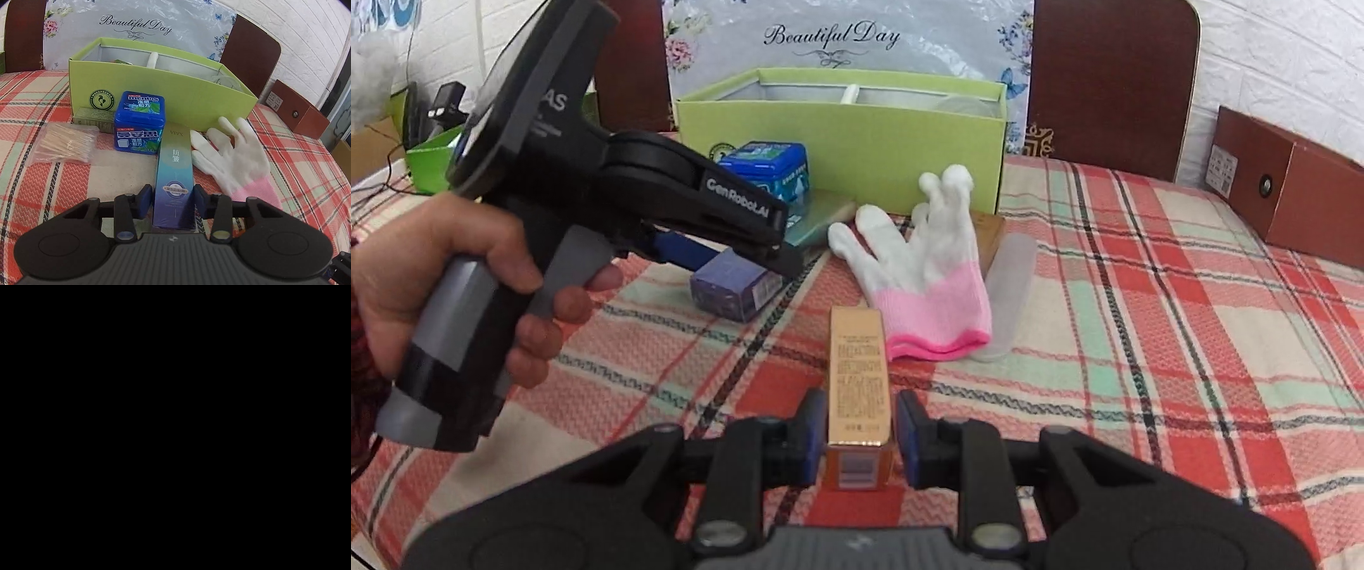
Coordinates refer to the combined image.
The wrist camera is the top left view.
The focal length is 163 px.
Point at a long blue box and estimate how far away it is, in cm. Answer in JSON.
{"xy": [174, 175], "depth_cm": 16.0}
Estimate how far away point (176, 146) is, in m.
0.190
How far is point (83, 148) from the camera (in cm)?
15.9
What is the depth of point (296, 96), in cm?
39.3
